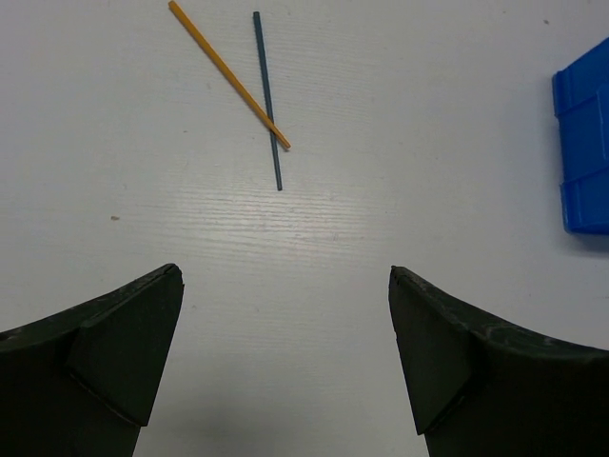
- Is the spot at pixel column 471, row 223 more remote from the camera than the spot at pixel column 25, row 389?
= Yes
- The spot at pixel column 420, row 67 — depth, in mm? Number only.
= 402
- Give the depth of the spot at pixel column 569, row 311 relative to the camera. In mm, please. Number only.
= 381
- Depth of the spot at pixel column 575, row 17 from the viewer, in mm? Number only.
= 449
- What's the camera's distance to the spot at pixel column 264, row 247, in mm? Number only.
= 343
